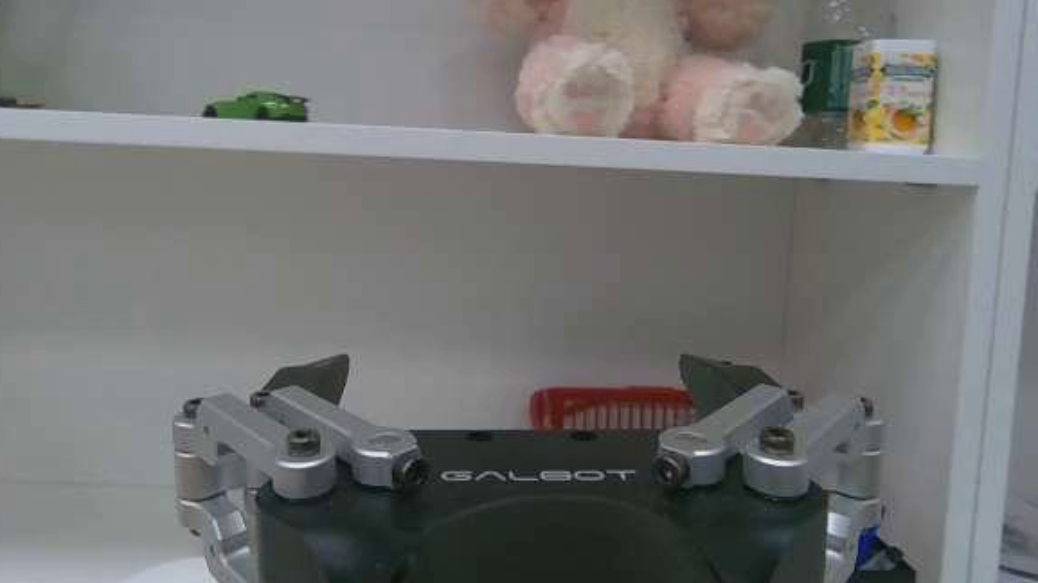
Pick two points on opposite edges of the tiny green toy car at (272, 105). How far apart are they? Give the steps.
Physical size ≈ 7.3 cm
Edge pixels: (209, 102), (306, 107)
Size in the image = √((306 - 209)² + (107 - 102)²) = 97 px
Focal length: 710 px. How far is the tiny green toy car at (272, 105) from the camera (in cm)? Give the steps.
Depth = focal length × physical size / size in the image = 710 × 7.3 / 97 = 53.4 cm
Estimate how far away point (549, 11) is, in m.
0.561
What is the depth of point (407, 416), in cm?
68.8
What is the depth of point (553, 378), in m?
0.685
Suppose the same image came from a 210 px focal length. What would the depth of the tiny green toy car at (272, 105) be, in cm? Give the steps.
Depth = focal length × physical size / size in the image = 210 × 7.3 / 97 = 15.8 cm
